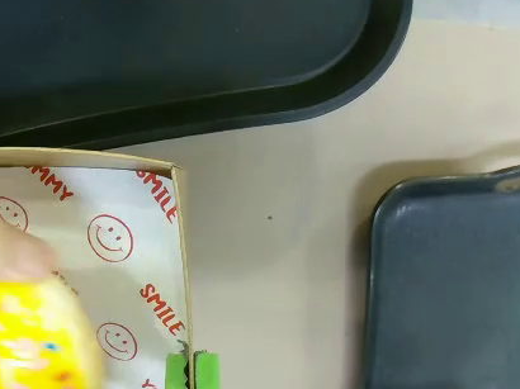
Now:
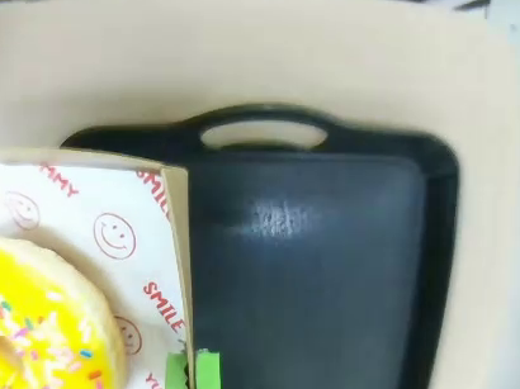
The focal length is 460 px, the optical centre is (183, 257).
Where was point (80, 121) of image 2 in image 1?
[377, 160]
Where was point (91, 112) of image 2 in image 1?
[388, 151]
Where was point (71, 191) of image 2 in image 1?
moved
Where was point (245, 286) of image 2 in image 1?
[504, 306]
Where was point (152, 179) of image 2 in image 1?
moved
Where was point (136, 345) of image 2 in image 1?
moved
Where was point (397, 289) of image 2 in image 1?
out of view
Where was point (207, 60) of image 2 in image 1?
[489, 101]
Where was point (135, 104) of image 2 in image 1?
[429, 144]
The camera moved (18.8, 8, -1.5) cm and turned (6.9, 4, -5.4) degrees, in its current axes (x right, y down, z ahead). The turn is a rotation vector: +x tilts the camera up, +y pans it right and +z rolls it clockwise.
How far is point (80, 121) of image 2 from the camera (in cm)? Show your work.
Same point in image 1: (377, 160)
Lens distortion: too large to triangulate
Depth ≈ 31.5 cm
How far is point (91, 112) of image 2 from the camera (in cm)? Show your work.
Same point in image 1: (388, 151)
Lens distortion: too large to triangulate
Depth ≈ 31.3 cm
